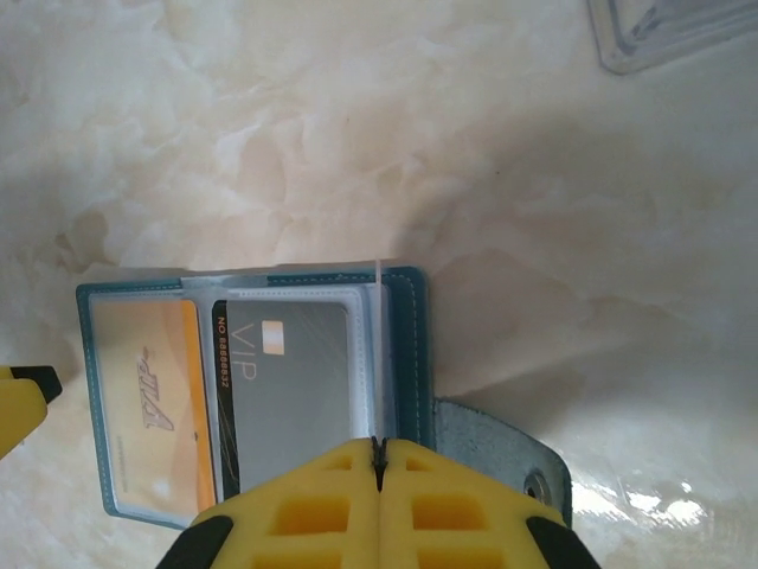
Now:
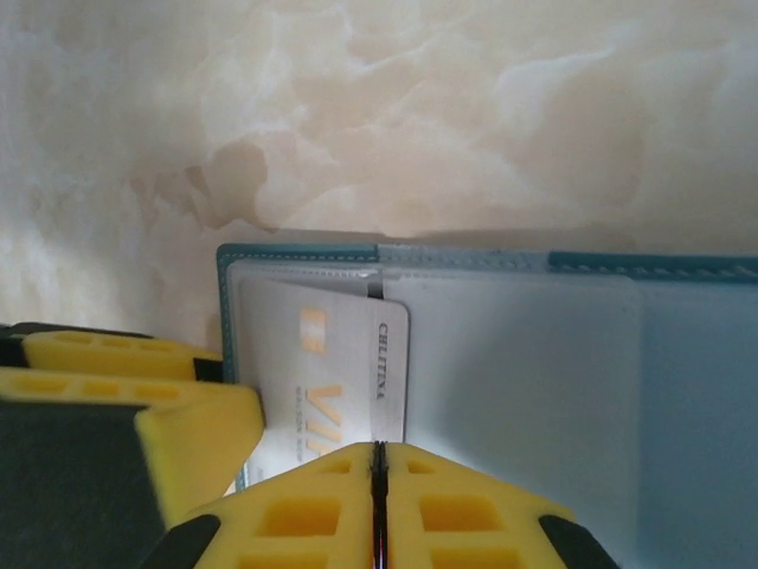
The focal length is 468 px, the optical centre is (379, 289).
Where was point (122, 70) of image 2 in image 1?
[1, 177]
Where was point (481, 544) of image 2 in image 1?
on the gripper
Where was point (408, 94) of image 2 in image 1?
[176, 162]
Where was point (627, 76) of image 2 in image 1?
[269, 135]
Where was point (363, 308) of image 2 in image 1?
[170, 295]
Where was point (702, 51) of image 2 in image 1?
[294, 119]
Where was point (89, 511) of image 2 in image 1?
out of view
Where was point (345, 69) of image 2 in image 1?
[142, 154]
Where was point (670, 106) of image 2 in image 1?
[289, 146]
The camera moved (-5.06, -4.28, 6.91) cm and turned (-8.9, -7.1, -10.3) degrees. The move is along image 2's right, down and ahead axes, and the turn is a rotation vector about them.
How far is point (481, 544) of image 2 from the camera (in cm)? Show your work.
Match in image 1: it moves with the camera, so can't triangulate
Estimated depth ≈ 5.8 cm
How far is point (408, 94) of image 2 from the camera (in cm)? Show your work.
Match in image 1: (176, 162)
Lens distortion: small
With the camera's turn undone = (176, 162) rotated by (8.9, 7.1, 10.3) degrees = (264, 57)
Shift in x = 264 − 408 = -144 px
Pixels from centre = 264 − 379 = -115 px
Depth = (focal length × move right − pixels from centre × move ahead) ÷ shift = (468 × (-5.06) − (-115) × 6.91) ÷ (-144) = (-2368.08 − (-794.65)) ÷ (-144) = -1573.43 ÷ (-144) = 10.9 cm
